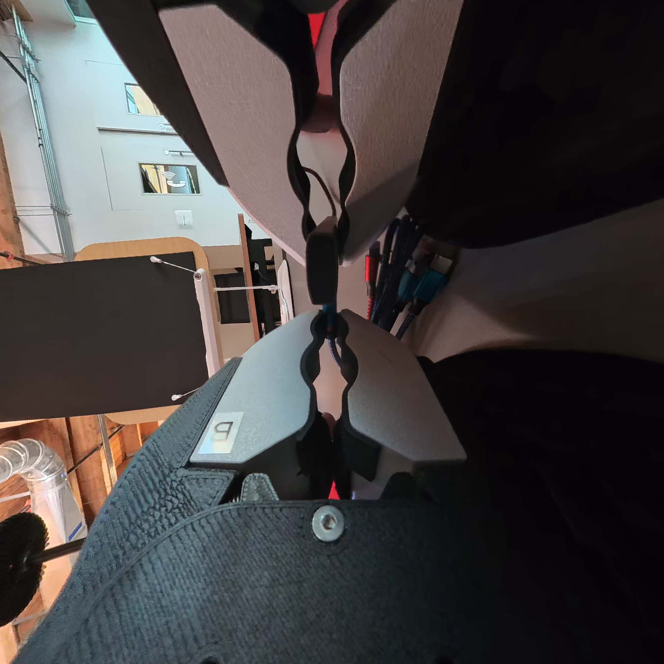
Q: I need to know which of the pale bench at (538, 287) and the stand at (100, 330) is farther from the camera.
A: The stand
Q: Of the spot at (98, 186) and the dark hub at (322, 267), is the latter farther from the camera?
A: No
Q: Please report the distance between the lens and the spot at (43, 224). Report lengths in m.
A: 3.77 m
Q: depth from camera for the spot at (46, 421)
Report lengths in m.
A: 3.31 m
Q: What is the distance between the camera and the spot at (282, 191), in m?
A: 0.09 m
